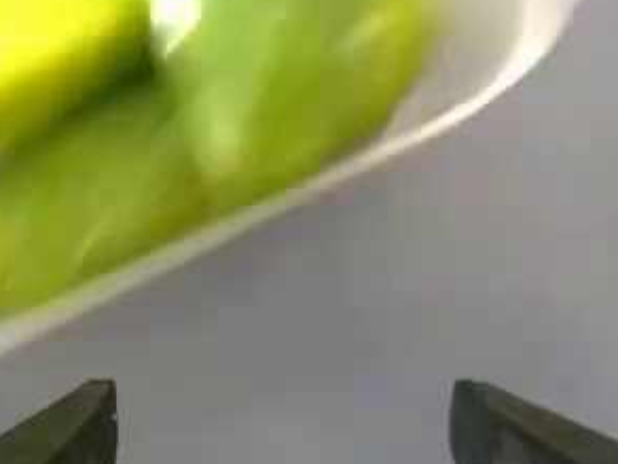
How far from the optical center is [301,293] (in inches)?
8.03

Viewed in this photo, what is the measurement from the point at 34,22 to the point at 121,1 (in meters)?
0.019

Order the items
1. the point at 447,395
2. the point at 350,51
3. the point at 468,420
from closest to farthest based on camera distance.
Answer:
the point at 468,420 < the point at 350,51 < the point at 447,395

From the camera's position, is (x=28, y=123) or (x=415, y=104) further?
(x=415, y=104)

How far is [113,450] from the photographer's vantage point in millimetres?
97

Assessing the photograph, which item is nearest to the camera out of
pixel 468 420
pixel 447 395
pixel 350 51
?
pixel 468 420

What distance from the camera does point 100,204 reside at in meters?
0.161

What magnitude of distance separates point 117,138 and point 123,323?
66 millimetres

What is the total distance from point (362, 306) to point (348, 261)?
0.014 metres

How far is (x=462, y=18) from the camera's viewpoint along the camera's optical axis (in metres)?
0.206

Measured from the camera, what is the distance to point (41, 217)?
0.162m

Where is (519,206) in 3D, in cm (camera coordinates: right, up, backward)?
(5.9, 0.7, -20.4)

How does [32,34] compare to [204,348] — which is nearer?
[32,34]

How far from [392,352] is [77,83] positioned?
114 mm

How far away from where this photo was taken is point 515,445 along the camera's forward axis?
0.088 metres

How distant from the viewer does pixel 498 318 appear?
20.3 cm

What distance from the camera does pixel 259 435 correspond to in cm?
20.3

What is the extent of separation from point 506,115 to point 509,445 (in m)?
0.134

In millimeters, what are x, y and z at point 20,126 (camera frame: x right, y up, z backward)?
(-68, 25, -157)

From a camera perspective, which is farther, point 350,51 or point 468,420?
point 350,51

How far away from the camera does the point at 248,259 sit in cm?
20.5

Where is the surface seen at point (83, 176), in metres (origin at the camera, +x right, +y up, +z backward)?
(-0.055, 0.013, -0.162)

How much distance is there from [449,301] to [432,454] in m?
0.045
